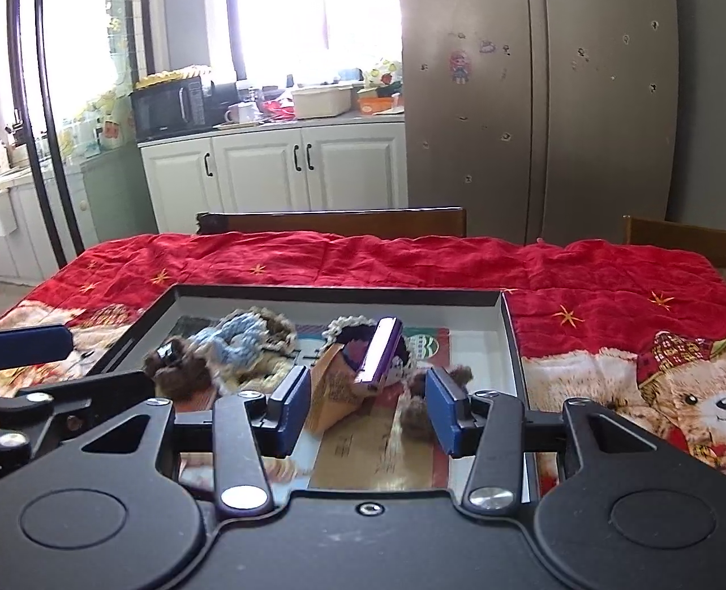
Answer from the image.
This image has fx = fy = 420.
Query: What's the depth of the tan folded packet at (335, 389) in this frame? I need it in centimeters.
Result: About 27.1cm.
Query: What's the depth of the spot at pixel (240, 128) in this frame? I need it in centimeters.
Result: About 171.1cm.
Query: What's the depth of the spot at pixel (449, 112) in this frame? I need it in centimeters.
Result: About 118.6cm.
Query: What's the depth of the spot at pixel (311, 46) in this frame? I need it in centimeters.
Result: About 189.3cm.
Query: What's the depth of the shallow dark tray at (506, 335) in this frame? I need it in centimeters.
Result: About 31.7cm.
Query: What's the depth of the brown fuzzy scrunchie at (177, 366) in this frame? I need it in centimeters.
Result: About 30.3cm.
